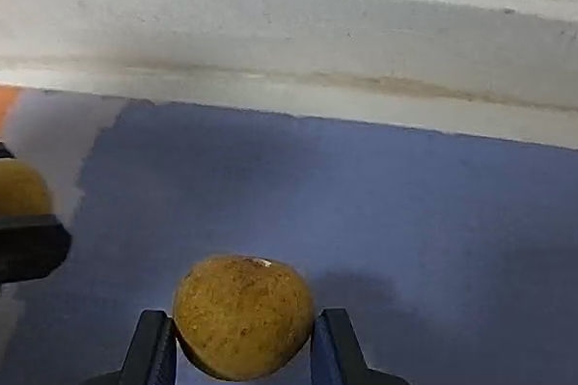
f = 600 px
measured depth of the yellow-green fruit at pixel [241, 311] (cm) ... 10.4
the yellow-green fruit at pixel [241, 311] real width (cm) ... 2.7
